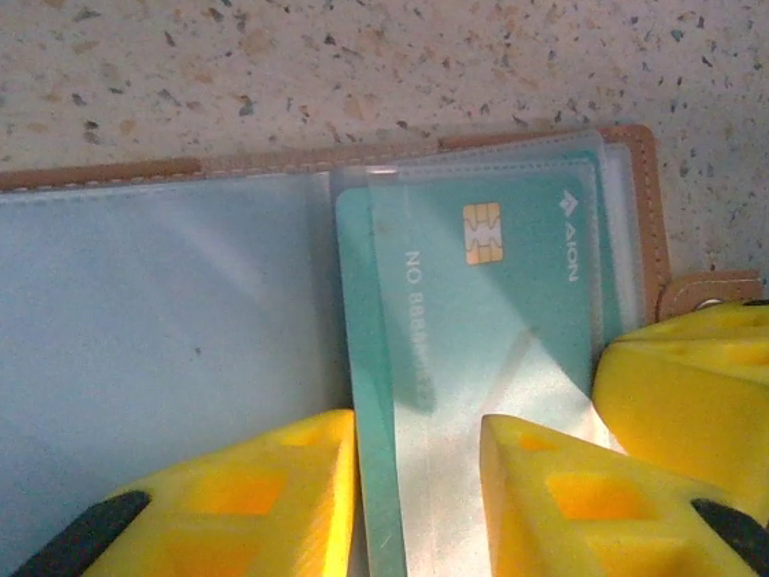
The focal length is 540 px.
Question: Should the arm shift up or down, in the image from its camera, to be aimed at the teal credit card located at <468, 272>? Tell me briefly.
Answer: Shift up.

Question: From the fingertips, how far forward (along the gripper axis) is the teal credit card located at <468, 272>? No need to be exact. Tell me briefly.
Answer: It's 2 cm.

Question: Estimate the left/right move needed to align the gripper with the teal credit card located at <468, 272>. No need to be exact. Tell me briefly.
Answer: About 1 cm right.

